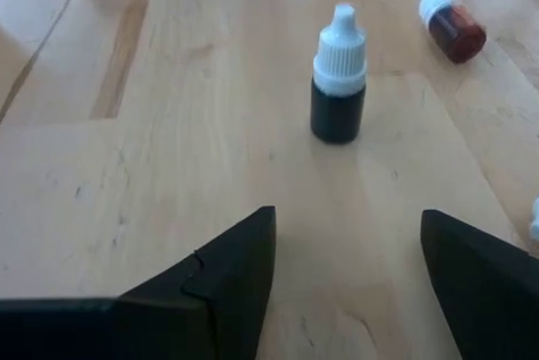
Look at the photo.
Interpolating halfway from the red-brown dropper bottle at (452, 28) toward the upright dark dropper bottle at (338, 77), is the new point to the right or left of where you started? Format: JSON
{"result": "left"}

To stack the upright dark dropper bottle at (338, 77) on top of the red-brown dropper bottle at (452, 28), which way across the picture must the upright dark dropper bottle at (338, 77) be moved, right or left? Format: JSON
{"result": "right"}

